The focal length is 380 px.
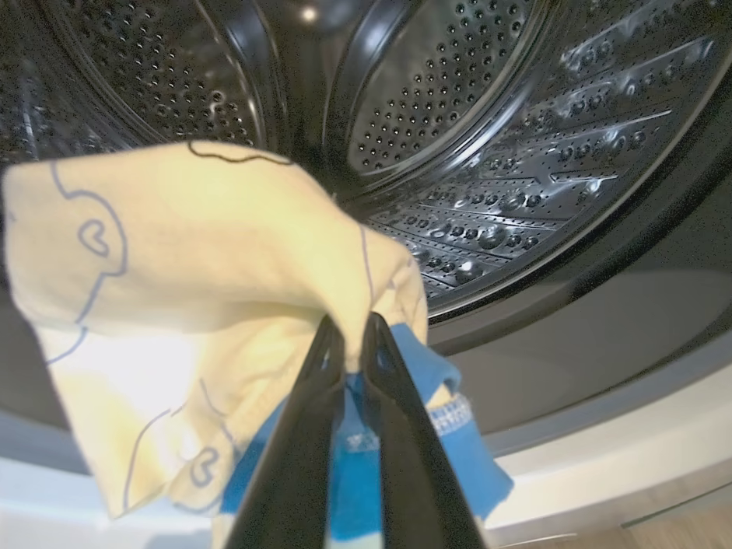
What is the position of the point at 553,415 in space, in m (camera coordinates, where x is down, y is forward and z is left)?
(0.058, 0.157, -0.076)

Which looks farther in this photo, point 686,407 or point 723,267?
point 686,407

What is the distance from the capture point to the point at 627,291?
15.2cm

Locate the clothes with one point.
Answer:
(193, 252)

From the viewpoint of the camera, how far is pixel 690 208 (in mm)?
132

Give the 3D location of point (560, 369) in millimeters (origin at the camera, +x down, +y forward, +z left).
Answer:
(41, 164, -82)

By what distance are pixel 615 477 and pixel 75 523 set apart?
0.965 ft

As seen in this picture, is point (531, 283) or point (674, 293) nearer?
point (674, 293)

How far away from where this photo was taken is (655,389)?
145 mm

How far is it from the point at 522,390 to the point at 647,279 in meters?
0.067

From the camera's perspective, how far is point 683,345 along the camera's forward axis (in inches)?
5.20

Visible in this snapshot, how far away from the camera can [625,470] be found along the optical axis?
210 millimetres

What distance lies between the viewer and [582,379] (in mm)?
155

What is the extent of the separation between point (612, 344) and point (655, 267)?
0.033m

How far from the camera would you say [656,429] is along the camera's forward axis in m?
0.197

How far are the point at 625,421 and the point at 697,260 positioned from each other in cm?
10.4

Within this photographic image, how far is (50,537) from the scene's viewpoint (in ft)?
0.607

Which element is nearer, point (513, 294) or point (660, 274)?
point (660, 274)
